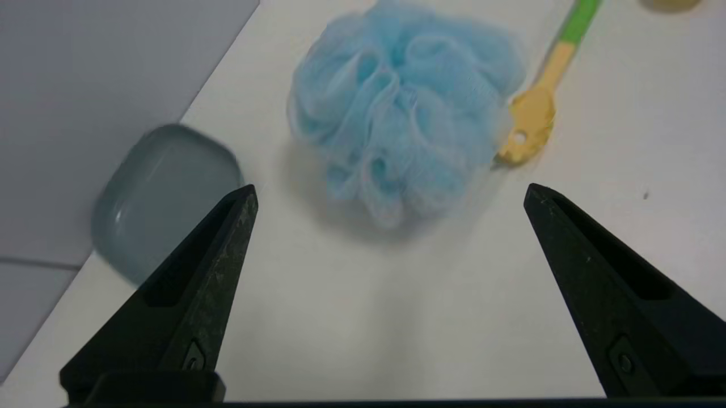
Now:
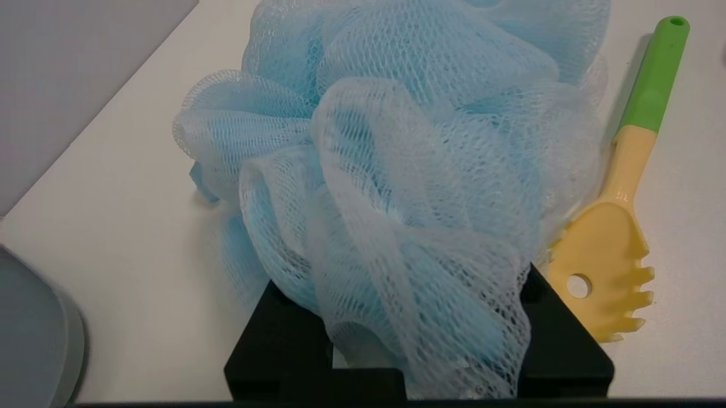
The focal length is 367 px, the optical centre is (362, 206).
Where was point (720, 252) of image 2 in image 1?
[605, 115]
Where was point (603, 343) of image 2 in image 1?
[530, 167]
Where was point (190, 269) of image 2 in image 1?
[293, 145]
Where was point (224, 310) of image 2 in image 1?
[315, 165]
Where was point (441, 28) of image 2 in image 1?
out of view
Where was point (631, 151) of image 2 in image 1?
[559, 56]
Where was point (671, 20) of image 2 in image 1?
out of view
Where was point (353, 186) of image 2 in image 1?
[388, 68]
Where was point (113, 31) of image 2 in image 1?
out of view
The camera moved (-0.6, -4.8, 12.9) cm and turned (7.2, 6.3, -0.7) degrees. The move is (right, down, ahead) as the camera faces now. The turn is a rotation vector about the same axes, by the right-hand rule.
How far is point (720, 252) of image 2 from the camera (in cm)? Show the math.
In image 1: (605, 115)
Lens distortion: small
With the camera's turn undone = (605, 115) rotated by (-7.2, -6.3, 0.7) degrees = (547, 169)
Disparity in x = 547 - 720 = -173 px
Pixels from centre = 547 - 362 = 185 px
Depth = (focal length * move right - pixels from centre * move ahead) / disparity = (367 * (-0.6) - 185 * 12.9) / (-173) = (-220.2 - 2386.5) / (-173) = -2606.7 / (-173) = 15.1 cm
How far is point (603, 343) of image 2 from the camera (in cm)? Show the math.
In image 1: (530, 167)
Lens distortion: small
With the camera's turn undone = (530, 167) rotated by (-7.2, -6.3, 0.7) degrees = (483, 216)
Disparity in y = 216 - 343 = -127 px
Pixels from centre = 216 - 206 = 10 px
Depth = (focal length * move down - pixels from centre * move ahead) / disparity = (367 * (-4.8) - 10 * 12.9) / (-127) = (-1761.6 - 129) / (-127) = -1890.6 / (-127) = 14.9 cm
